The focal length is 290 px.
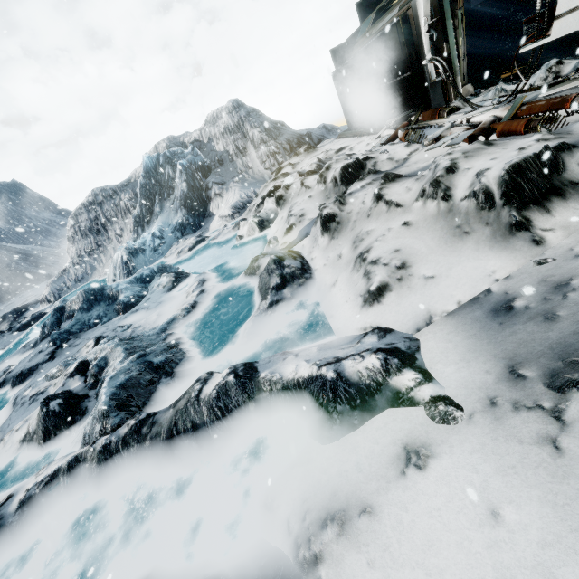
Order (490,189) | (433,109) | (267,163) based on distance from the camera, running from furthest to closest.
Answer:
(267,163) > (433,109) > (490,189)

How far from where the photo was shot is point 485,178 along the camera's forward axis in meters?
3.73

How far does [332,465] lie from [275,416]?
1.07 m

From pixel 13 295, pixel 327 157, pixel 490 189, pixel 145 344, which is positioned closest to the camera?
pixel 490 189

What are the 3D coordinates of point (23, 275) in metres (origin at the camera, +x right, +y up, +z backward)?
(-31.90, 1.68, -34.78)

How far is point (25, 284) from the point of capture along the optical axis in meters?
34.2

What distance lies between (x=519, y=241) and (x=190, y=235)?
15.5 m

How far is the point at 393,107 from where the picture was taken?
10836 millimetres

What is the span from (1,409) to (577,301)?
1267cm

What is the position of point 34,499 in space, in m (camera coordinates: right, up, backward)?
(-3.68, -3.04, -4.19)

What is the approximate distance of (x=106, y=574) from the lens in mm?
3129

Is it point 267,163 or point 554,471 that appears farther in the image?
point 267,163

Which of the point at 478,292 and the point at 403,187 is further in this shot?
the point at 403,187

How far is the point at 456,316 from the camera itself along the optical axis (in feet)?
10.9

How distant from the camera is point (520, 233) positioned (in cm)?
348

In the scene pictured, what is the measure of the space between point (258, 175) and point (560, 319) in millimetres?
17560

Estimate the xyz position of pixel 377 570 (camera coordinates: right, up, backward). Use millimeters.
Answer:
(608, -1937, -1996)

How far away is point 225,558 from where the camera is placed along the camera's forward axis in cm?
270

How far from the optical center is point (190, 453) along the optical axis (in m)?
3.73

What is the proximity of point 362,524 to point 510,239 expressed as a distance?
3471mm

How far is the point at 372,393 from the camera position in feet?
9.97

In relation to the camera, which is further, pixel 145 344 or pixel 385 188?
pixel 145 344

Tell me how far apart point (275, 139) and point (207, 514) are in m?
19.3
